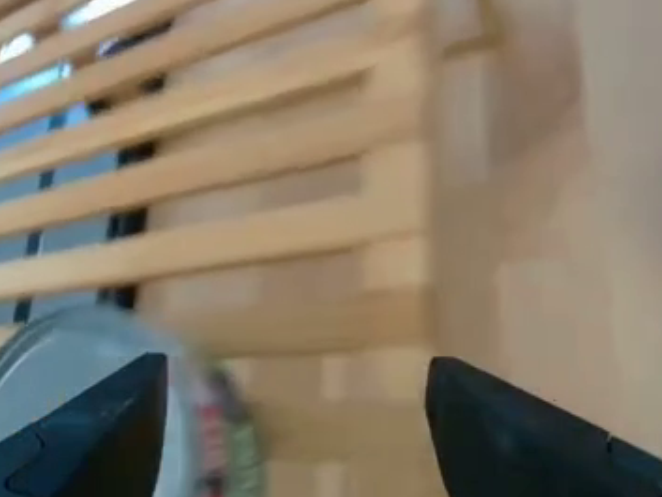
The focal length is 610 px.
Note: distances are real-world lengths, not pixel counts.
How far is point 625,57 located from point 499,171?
0.08 metres

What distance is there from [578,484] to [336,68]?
0.14 metres

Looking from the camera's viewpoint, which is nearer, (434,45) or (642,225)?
(434,45)

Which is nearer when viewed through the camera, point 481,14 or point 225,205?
point 225,205

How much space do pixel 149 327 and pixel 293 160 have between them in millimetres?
65

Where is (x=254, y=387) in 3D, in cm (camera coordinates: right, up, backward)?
(-2.1, -3.7, -16.0)

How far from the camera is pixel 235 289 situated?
175mm

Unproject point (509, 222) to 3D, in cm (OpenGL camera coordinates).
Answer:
(8.8, 1.3, -32.2)

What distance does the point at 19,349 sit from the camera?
15.7 cm

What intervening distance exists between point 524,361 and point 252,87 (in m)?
0.18

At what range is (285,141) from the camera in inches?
7.16

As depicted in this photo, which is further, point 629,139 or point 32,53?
point 629,139

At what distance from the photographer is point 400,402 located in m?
0.14

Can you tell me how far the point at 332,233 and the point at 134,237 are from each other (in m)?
0.07

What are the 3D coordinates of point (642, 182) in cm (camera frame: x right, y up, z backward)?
(14.1, 3.0, -30.3)

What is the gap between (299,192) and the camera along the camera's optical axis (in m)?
0.18

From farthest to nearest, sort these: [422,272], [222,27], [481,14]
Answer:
[481,14], [222,27], [422,272]

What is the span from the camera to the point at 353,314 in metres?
0.15

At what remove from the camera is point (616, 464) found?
0.07 metres

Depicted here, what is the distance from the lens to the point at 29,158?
236 millimetres

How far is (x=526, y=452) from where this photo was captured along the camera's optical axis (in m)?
0.08

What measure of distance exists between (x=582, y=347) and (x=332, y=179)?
171mm

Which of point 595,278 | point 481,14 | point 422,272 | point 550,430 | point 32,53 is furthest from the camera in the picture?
point 481,14
